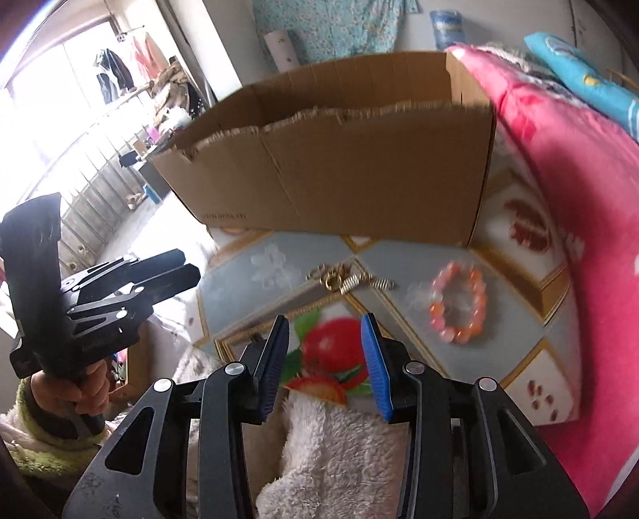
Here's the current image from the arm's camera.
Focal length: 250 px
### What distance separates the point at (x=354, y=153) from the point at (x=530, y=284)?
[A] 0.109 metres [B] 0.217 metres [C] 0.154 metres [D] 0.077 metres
[C] 0.154 metres

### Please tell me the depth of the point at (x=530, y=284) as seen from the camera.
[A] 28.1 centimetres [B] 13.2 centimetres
[B] 13.2 centimetres

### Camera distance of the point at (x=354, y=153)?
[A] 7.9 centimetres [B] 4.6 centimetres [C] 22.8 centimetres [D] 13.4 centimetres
[D] 13.4 centimetres

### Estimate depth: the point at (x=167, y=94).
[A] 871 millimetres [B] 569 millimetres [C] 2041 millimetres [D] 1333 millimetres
[D] 1333 millimetres

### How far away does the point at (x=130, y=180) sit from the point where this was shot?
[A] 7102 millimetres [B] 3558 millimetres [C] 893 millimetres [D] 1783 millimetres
[D] 1783 millimetres

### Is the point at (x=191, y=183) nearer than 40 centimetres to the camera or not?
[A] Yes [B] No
[A] Yes

